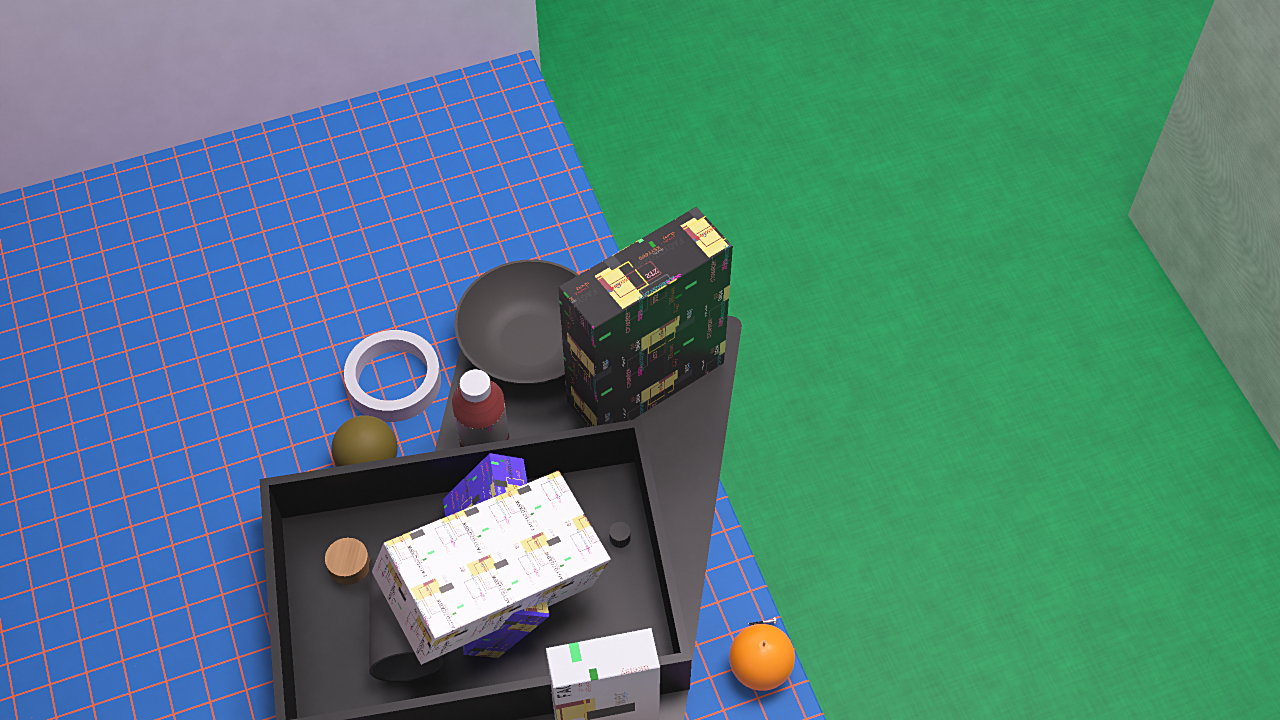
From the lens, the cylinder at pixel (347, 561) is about 1.66 meters away.
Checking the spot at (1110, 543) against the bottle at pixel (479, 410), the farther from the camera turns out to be the spot at (1110, 543).
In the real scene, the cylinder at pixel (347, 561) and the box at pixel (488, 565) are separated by 0.20 meters, point to point.
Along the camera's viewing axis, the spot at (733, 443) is 2.79 meters out.
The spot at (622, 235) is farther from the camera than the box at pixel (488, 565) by 1.49 meters.
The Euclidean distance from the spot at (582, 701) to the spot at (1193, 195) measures 1.74 meters.
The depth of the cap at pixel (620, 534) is 1.68 meters.
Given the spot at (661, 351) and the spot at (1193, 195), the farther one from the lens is the spot at (1193, 195).
